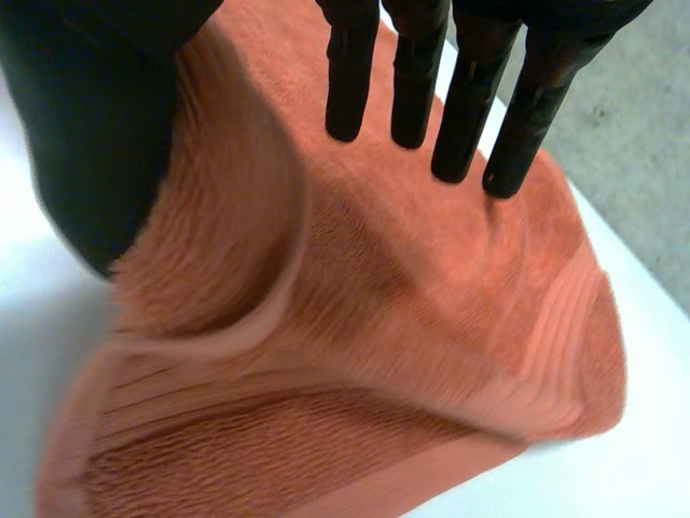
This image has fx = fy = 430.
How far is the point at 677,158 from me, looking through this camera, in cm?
Around 49.5 centimeters.
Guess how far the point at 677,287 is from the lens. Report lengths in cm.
Around 52.4 centimeters.
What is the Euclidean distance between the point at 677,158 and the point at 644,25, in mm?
Around 158 millimeters.
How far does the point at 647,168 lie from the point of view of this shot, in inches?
Around 20.3 inches.
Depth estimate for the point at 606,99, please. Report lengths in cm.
Around 52.4 centimeters.
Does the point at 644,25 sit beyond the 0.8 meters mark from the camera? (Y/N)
N.
